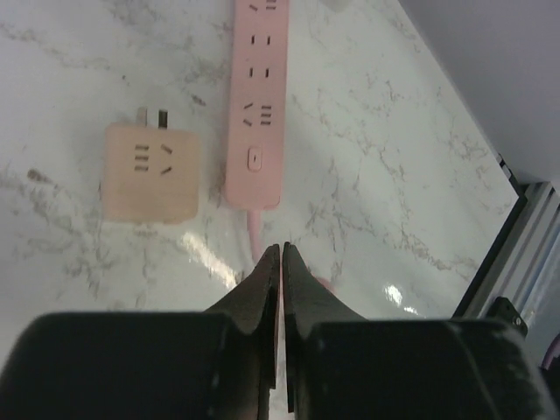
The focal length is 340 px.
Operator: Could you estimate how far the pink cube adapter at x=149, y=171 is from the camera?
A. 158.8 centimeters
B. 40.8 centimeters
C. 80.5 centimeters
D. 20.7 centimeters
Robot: D
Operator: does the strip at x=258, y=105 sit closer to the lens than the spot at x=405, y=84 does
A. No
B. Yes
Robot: B
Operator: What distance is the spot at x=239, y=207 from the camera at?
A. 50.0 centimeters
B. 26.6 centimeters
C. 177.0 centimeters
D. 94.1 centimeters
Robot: B
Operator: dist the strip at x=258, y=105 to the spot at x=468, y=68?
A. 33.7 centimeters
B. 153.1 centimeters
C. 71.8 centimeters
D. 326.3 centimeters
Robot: A
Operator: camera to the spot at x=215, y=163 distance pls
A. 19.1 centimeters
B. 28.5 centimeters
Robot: B
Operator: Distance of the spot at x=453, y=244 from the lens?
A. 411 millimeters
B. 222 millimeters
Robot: A
